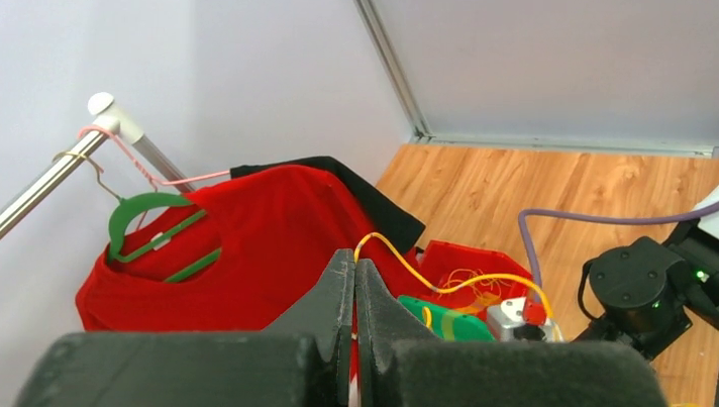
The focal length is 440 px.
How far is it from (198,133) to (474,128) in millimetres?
678

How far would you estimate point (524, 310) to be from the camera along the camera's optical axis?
405 mm

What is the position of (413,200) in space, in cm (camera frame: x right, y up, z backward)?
(12.3, 0.7, -100.4)

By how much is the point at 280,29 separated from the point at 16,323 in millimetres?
634

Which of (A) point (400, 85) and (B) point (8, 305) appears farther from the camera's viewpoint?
(A) point (400, 85)

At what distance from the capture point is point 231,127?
0.78 metres

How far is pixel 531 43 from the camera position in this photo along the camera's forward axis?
33.66 inches

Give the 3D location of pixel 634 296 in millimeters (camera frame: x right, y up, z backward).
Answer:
(220, -74, -346)

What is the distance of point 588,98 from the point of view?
879 millimetres

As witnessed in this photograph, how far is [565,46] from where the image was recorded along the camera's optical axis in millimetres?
823

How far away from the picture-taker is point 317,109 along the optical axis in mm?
927

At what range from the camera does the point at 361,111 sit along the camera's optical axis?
3.383 ft

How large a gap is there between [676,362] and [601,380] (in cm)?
70.3

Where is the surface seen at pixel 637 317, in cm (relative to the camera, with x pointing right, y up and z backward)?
(22.6, -9.2, -35.0)

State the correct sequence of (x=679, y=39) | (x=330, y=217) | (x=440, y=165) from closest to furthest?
(x=330, y=217)
(x=679, y=39)
(x=440, y=165)

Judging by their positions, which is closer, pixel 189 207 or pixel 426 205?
pixel 189 207

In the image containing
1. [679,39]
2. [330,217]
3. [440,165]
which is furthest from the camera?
[440,165]

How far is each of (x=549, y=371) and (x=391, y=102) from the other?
1113mm

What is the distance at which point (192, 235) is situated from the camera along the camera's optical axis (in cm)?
55.7

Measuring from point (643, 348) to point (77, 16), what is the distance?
76.8 cm

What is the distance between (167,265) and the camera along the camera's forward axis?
0.58m

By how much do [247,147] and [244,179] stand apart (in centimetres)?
31.6

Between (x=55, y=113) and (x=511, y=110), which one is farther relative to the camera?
(x=511, y=110)
